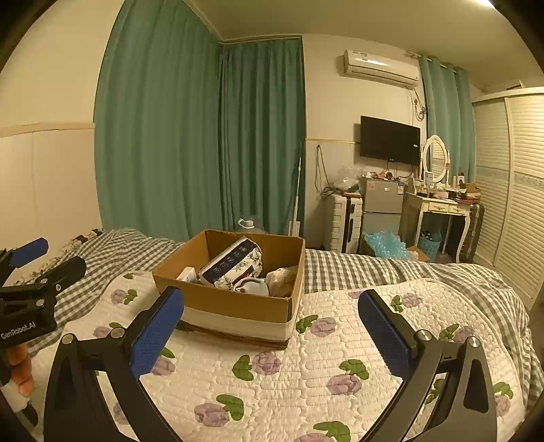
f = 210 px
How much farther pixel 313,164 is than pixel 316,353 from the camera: 69.4 in.
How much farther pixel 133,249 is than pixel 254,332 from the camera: 10.4 in.
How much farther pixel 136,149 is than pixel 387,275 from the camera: 19.3 in.
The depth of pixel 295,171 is 84.2 in.
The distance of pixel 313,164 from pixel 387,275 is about 69.7 in.
